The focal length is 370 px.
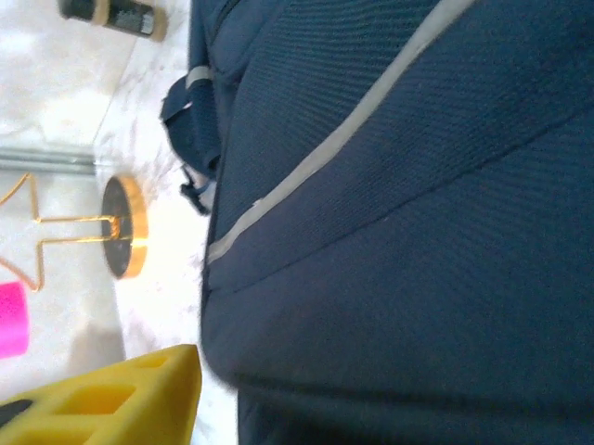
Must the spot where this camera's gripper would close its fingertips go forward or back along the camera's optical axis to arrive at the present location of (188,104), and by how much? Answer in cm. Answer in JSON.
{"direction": "forward", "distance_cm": 24.1}

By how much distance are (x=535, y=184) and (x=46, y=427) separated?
102 mm

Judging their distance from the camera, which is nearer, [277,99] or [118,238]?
[277,99]

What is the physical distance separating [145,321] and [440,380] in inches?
20.61

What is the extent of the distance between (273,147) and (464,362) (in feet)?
0.369

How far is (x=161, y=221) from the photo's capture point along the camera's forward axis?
0.465m

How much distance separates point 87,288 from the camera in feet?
2.204

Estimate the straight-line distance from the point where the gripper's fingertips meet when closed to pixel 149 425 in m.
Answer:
0.039

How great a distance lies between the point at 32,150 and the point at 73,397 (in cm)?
76.8

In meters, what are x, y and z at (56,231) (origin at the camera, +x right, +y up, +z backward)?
(-0.449, -0.011, -0.675)

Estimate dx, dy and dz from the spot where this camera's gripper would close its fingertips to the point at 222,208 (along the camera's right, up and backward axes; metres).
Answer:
(-0.039, 0.045, -0.094)

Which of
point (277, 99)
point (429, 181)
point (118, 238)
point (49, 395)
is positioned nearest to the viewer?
point (49, 395)

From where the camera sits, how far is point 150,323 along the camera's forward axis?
50.9 cm

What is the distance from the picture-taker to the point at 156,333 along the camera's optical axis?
19.40 inches

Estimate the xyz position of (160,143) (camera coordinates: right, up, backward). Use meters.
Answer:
(-0.173, 0.104, -0.460)

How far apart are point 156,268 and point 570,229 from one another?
48.1 centimetres

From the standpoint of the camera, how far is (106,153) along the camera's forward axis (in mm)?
635

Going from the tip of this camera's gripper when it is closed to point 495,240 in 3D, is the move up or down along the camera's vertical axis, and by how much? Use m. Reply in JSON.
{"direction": "up", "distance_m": 0.033}

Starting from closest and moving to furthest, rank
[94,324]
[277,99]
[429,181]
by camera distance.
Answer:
[429,181], [277,99], [94,324]

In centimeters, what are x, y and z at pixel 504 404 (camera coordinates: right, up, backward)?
(4.0, -3.5, -7.0)

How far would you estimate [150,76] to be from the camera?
1.556 feet

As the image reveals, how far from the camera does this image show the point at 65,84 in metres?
0.545

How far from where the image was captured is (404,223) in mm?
101

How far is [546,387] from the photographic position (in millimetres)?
69

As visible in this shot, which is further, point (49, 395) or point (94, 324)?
point (94, 324)

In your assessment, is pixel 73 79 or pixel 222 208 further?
pixel 73 79

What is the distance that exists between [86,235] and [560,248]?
784 millimetres
